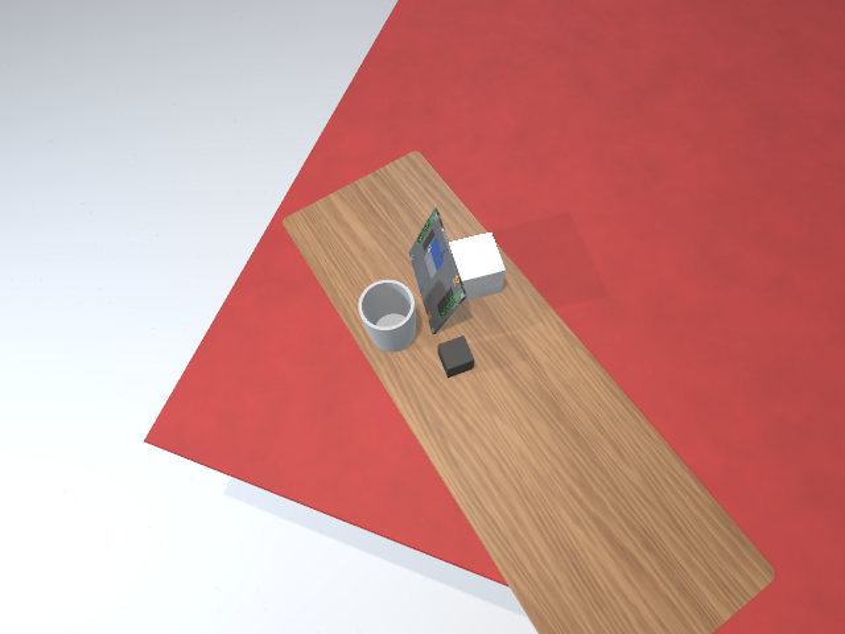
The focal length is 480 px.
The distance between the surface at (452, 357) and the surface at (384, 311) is 0.11 m.
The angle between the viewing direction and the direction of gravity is 25 degrees.
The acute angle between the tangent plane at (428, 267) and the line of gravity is 24 degrees.
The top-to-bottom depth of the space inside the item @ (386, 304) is 0.08 m.
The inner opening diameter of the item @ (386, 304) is 0.06 m.
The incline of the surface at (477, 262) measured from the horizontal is 0 degrees.
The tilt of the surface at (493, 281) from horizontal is 90 degrees.
